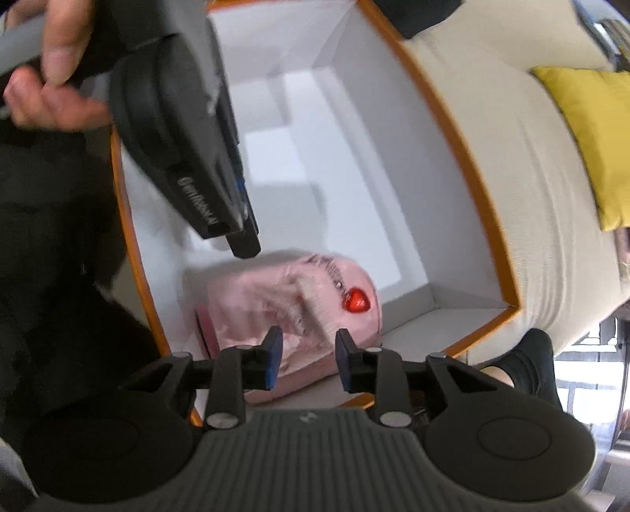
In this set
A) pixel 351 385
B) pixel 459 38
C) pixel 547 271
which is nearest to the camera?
pixel 351 385

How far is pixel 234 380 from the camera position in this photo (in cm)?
6.9

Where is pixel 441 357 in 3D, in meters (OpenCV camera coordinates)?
(0.042, 0.030, 0.080)

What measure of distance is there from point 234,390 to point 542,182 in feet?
1.390

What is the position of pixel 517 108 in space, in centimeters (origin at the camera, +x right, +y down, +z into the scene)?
(32.4, -23.7, 30.9)

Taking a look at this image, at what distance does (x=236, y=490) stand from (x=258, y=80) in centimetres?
30.0

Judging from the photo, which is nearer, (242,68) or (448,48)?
(242,68)

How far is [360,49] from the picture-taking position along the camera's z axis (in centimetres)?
19.5

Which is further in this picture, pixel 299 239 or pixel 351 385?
pixel 299 239

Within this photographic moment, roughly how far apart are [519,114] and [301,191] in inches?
14.78

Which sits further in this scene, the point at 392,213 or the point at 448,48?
the point at 448,48

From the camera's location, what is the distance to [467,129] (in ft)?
0.898

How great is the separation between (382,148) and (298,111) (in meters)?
0.083

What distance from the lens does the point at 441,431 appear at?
4.7cm

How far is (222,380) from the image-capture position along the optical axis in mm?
69

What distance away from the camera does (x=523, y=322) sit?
252mm

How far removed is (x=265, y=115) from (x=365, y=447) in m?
0.254

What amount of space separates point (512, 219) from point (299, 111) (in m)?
0.254

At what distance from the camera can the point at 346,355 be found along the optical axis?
0.093m

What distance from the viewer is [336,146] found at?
236 mm

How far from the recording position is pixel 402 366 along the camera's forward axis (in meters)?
0.077

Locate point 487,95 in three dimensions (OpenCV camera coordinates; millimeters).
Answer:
(255, -235, 299)

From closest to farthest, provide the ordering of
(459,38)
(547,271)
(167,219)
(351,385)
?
(351,385) < (167,219) < (547,271) < (459,38)
